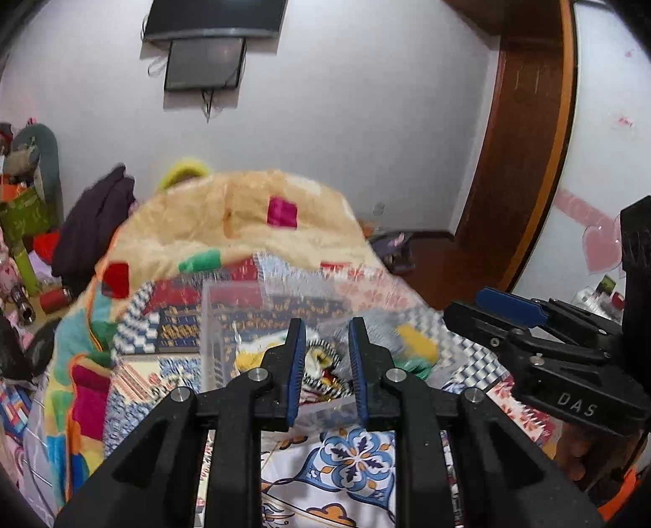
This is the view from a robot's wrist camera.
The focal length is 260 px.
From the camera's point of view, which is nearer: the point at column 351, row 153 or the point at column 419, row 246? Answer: point at column 351, row 153
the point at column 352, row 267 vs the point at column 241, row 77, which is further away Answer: point at column 241, row 77
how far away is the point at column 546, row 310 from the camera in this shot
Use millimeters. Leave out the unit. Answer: 133
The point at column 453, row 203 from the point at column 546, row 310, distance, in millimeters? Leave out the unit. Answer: 2259
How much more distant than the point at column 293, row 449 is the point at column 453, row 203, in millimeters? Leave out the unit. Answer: 1884
